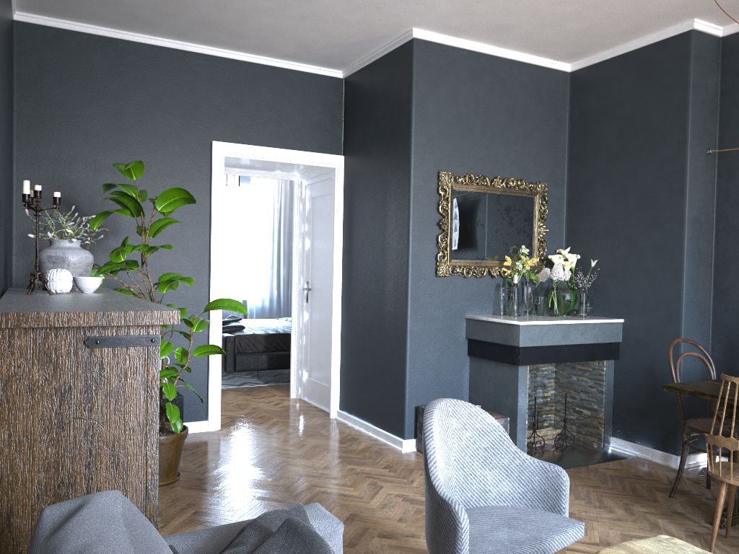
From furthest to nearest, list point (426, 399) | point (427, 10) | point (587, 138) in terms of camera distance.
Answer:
point (587, 138) > point (426, 399) > point (427, 10)

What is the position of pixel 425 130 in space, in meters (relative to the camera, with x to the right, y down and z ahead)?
(0.40, -1.12, 4.60)

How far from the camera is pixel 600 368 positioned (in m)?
4.80

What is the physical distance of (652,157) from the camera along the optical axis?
14.9 ft

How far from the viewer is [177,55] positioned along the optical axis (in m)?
4.87

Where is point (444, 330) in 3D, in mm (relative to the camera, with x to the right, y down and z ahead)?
(558, 322, 4733)

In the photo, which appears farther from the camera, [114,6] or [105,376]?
[114,6]

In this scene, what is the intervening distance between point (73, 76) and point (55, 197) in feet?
8.21

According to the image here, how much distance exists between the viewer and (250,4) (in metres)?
4.15

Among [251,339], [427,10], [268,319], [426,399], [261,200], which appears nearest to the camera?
[427,10]

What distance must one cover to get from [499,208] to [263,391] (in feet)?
10.7

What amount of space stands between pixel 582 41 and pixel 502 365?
2433 mm

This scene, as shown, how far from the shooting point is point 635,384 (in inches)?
183

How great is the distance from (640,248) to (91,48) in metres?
4.20

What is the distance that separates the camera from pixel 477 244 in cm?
482

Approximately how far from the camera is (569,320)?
14.7ft

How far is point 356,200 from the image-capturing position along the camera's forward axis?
17.4 feet

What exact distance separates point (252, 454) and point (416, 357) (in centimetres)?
133

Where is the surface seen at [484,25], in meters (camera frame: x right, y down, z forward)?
(0.79, -1.81, 4.42)

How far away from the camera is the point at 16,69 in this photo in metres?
4.37

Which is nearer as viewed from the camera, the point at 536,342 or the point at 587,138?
the point at 536,342

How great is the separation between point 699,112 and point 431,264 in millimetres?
2076

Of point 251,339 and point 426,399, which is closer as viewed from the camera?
point 426,399
